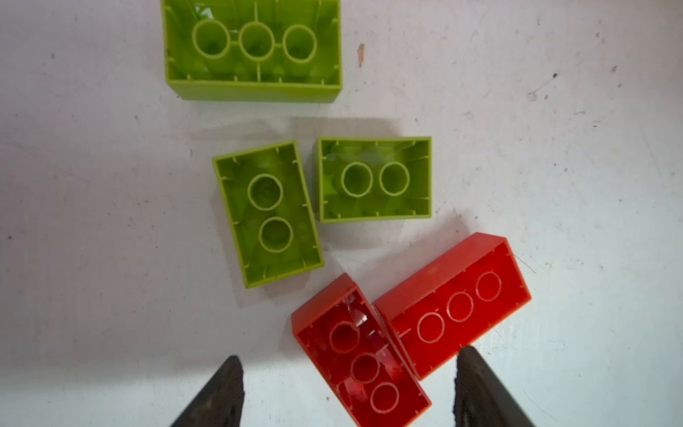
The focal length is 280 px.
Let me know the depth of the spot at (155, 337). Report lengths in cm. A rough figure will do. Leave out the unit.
12

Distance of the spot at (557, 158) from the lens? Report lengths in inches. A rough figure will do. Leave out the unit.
6

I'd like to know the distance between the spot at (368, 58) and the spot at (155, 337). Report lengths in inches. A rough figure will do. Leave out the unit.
6

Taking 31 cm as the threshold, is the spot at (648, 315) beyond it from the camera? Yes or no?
No.

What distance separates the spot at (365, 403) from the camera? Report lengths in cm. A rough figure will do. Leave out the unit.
12

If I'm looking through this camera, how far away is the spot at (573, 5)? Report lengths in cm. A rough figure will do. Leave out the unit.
16

